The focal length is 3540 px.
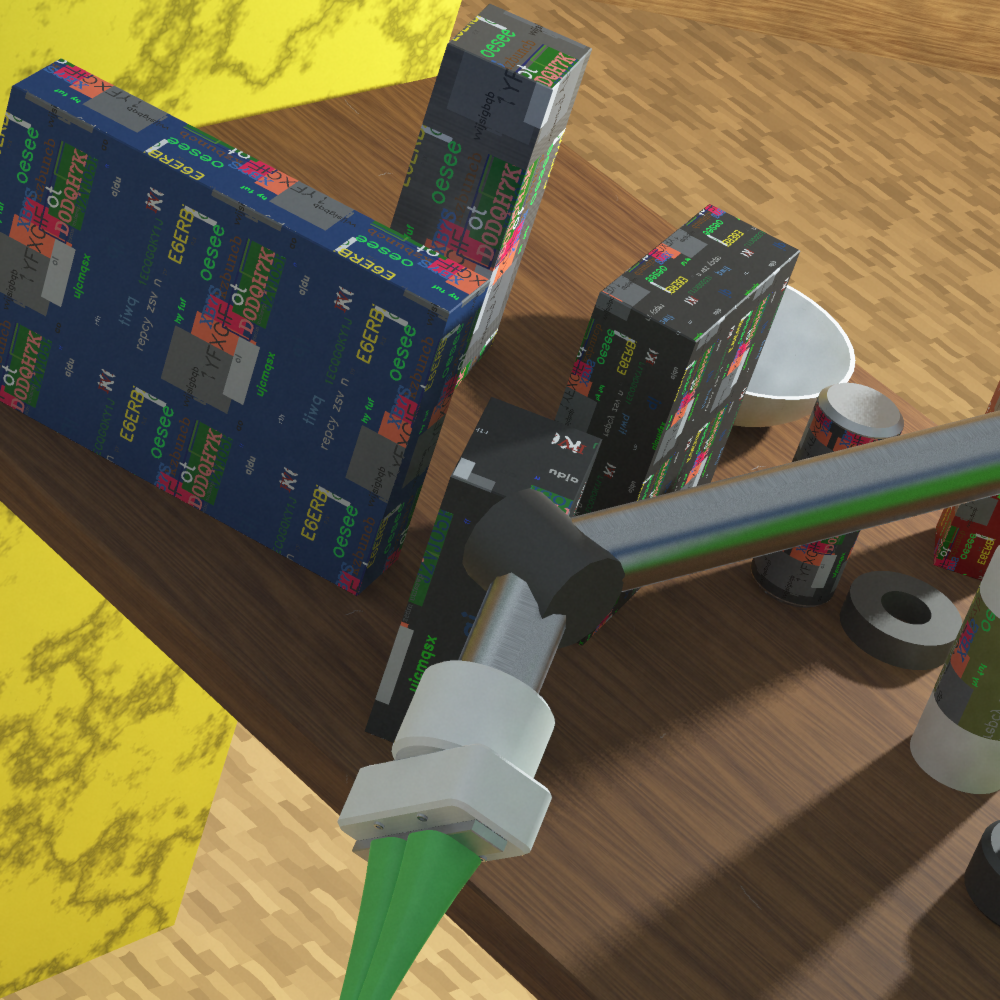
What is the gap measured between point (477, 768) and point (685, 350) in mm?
428

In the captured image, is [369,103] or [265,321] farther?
[369,103]

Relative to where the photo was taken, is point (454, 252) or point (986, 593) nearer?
point (986, 593)

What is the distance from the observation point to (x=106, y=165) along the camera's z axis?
1955 millimetres

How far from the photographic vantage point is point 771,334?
2.33 meters

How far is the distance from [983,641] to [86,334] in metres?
0.53

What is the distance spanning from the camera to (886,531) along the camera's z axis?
221.8 cm

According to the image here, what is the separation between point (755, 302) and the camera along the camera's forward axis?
1.99 meters

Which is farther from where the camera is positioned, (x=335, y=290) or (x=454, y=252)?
(x=454, y=252)

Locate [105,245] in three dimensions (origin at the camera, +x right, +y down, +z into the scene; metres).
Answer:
(-0.221, -0.142, 1.978)

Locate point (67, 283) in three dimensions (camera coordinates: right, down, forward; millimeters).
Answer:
(-245, -122, 2001)

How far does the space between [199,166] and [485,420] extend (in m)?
0.23

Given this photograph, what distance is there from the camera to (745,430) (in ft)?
7.44

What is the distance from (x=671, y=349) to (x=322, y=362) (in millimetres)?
193

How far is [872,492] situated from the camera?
1691mm

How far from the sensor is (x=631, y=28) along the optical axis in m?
4.77

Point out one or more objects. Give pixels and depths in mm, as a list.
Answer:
- box (222, 325): 1965 mm

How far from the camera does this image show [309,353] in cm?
194.7
